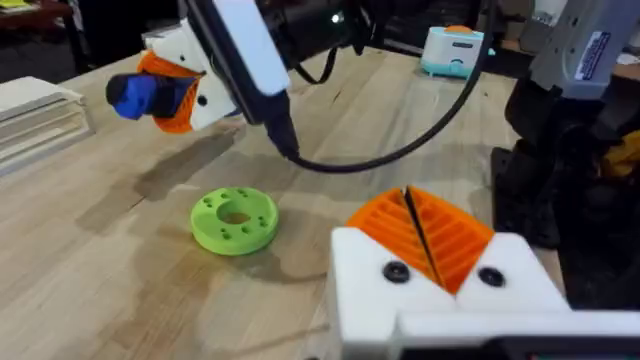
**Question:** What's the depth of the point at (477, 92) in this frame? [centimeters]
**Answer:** 76.0

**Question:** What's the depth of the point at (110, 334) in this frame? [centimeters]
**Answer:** 28.0

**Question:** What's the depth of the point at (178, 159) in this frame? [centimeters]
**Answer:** 46.8

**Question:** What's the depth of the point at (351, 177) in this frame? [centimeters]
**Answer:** 47.7

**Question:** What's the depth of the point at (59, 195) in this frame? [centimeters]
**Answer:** 39.5

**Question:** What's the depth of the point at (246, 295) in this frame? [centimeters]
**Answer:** 31.9

